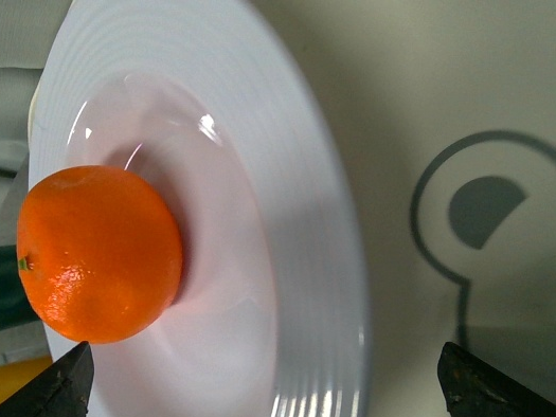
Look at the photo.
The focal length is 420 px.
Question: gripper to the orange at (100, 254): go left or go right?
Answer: left

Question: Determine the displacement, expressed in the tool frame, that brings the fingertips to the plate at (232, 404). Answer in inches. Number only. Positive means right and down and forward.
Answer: (-0.2, 2.4, 1.5)

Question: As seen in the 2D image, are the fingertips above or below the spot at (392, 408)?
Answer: above

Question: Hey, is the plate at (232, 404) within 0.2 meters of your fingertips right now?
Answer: yes

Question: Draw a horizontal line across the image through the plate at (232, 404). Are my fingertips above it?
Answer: yes

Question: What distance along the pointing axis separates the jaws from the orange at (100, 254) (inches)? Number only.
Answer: 2.3

